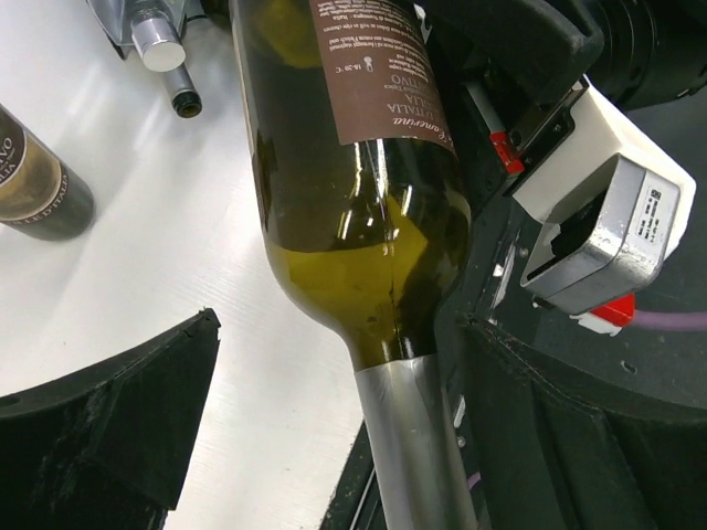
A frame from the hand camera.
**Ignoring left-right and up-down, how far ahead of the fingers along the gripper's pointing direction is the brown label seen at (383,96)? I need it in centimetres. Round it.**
4

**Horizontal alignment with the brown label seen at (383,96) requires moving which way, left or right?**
right

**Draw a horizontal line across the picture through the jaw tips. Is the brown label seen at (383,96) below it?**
no

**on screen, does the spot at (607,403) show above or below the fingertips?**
below

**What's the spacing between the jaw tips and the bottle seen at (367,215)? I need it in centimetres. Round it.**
5

